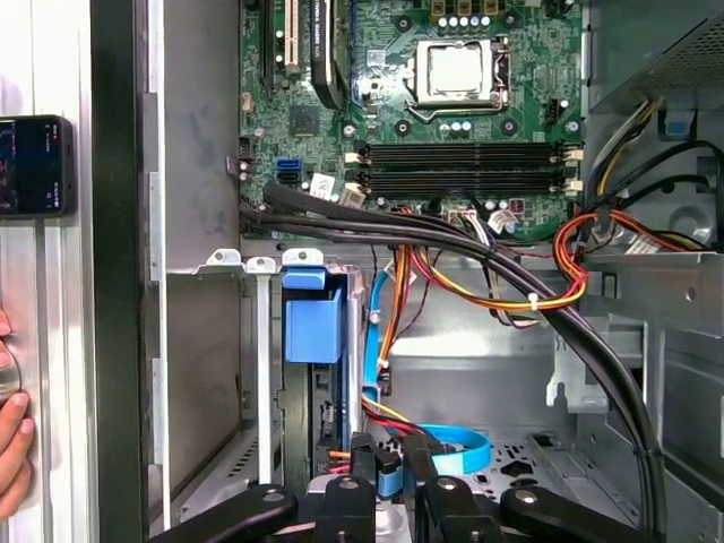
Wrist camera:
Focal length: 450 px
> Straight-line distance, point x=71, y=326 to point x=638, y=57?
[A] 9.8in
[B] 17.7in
B
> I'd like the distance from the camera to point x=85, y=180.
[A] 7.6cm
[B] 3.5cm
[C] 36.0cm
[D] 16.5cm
C
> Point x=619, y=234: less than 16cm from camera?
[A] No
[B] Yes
A
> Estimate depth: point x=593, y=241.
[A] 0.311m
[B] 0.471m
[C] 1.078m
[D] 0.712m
A
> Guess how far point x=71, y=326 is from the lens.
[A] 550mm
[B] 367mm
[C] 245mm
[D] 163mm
B
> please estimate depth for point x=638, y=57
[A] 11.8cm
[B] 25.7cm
B
